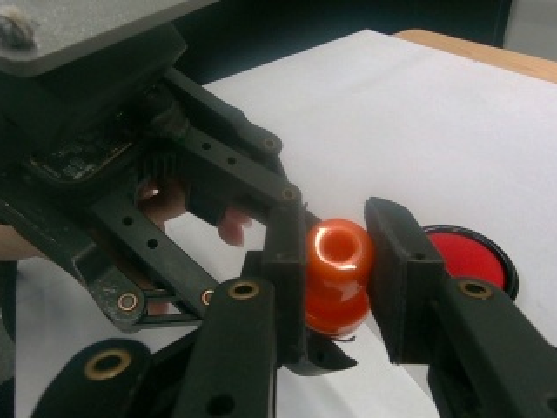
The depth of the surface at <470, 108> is 35.2 centimeters.
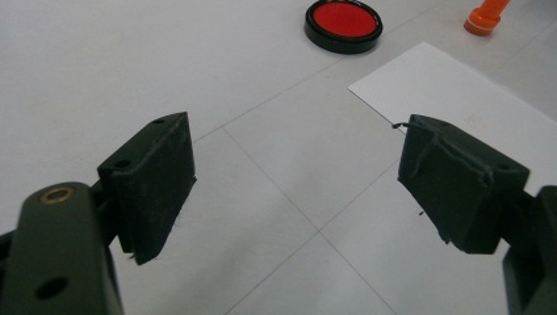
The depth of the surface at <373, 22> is 25.2 centimeters.
